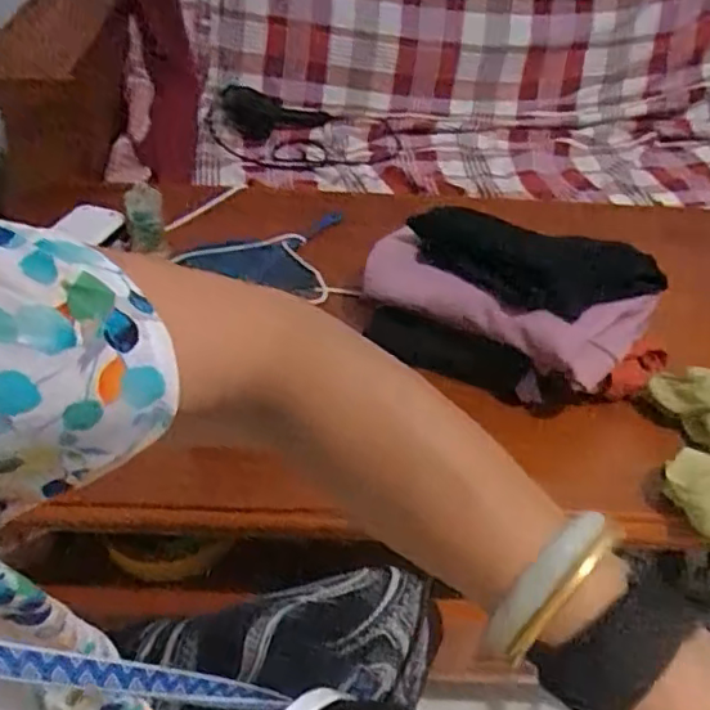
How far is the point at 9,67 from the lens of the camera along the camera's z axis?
150.3 cm

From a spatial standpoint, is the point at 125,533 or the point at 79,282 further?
the point at 125,533

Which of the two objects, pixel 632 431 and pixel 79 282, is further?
pixel 632 431

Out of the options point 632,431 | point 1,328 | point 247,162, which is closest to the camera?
point 1,328

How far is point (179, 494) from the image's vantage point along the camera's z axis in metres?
0.69

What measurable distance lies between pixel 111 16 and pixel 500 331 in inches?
43.68

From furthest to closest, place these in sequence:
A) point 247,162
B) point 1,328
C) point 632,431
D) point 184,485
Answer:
point 247,162
point 632,431
point 184,485
point 1,328

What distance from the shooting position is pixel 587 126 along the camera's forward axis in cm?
157.4

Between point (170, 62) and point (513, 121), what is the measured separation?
721mm

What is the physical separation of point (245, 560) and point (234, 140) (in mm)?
942

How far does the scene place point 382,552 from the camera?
2.272 ft

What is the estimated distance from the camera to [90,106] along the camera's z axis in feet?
4.76

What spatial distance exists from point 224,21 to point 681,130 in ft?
3.27

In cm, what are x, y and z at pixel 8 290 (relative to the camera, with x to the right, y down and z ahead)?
(-11.6, -2.2, 24.2)

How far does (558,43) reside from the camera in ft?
5.48

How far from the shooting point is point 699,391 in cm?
75.8

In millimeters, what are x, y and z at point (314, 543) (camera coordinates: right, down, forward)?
(-39, 183, 698)

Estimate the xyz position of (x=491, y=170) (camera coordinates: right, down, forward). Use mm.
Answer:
(266, -358, 1398)

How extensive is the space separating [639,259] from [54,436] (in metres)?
0.70

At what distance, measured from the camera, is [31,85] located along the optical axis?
1.48m

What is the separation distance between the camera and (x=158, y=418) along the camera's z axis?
27.6 centimetres

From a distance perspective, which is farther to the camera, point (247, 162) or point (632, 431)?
point (247, 162)

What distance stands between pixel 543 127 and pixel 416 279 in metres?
0.85
